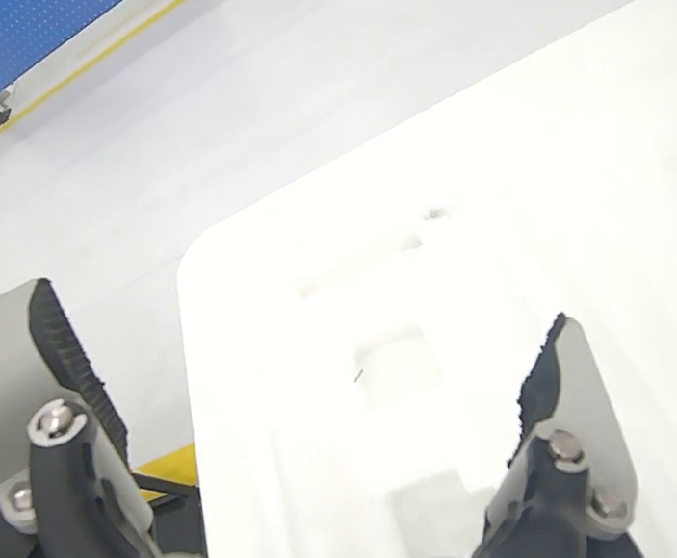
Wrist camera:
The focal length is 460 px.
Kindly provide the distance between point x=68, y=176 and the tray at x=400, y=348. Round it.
214 centimeters
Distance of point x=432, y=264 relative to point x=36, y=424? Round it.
26 centimeters
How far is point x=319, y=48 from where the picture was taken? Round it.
169 centimeters
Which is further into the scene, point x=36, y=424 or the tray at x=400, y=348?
The tray at x=400, y=348
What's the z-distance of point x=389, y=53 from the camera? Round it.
153 centimeters
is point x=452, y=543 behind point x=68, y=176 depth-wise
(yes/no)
No
